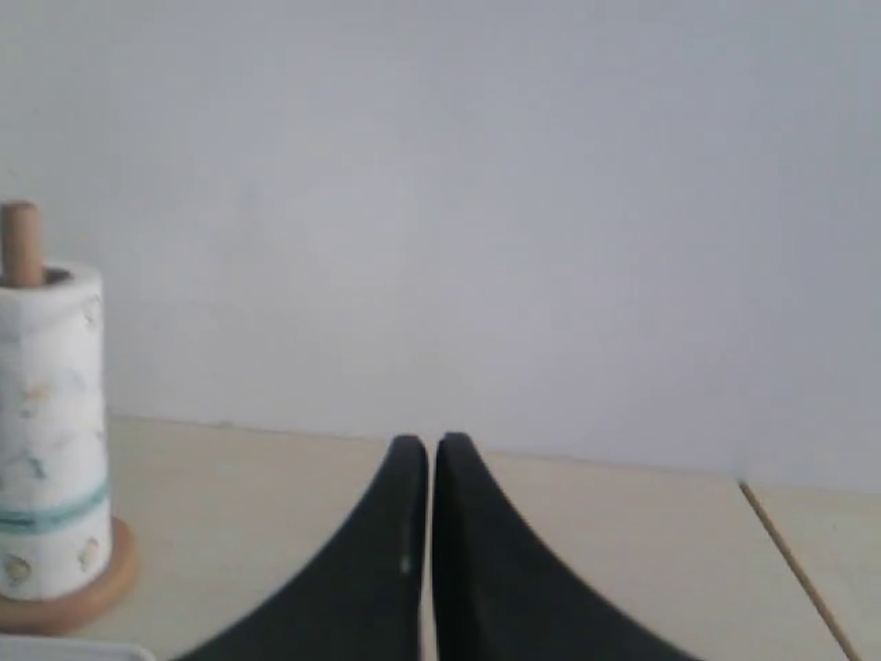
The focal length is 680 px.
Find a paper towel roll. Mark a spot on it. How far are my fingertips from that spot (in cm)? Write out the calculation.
Where the fingertips would meet: pixel (435, 482), depth: about 12.0 cm
Paper towel roll: pixel (57, 536), depth: about 49.3 cm
Ahead = object depth - fingertip depth = 49.3 - 12.0 = 37.3 cm
Right of the fingertips: about -27.4 cm
Down from the fingertips: about 13.6 cm
Total distance = sqrt(ahead^2 + right^2 + down^2) = sqrt(37.3^2 + (-27.4)^2 + 13.6^2) = 48.2 cm
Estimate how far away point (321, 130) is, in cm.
64.8
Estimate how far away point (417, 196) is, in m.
0.670
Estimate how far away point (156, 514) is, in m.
0.655
